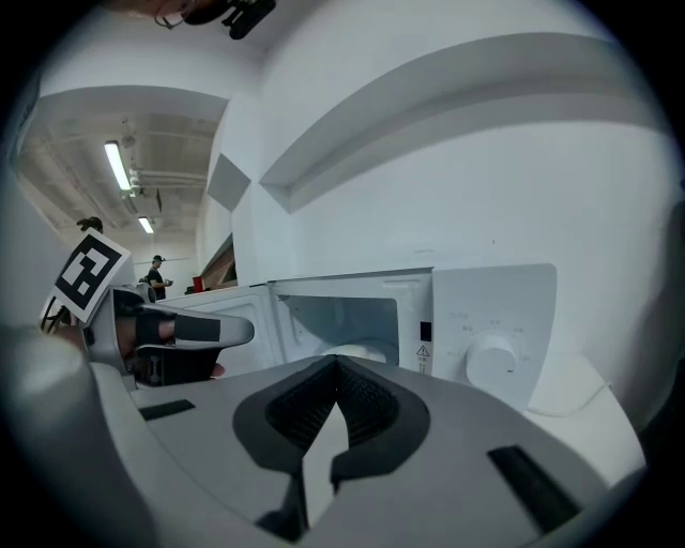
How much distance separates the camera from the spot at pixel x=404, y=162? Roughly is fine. about 39 centimeters
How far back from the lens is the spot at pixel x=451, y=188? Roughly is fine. about 33 centimeters
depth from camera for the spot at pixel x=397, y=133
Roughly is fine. about 38 centimeters
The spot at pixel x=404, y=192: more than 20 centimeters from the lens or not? yep
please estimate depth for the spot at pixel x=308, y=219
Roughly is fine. about 67 centimeters
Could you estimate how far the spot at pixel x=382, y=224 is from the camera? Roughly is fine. about 46 centimeters
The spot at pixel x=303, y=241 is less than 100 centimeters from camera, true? yep
